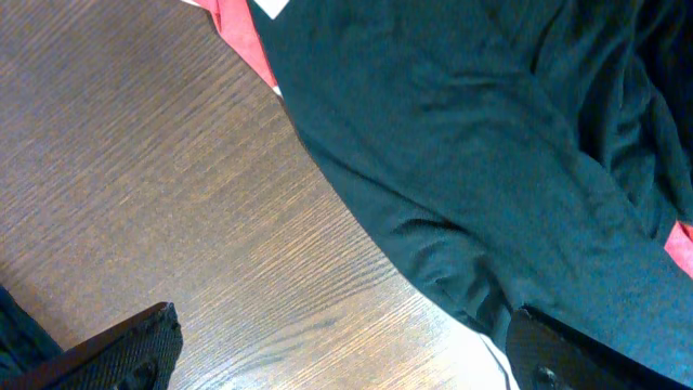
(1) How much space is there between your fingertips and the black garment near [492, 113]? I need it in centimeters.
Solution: Around 20.2 centimetres.
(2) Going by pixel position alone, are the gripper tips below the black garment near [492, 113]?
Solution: Yes.
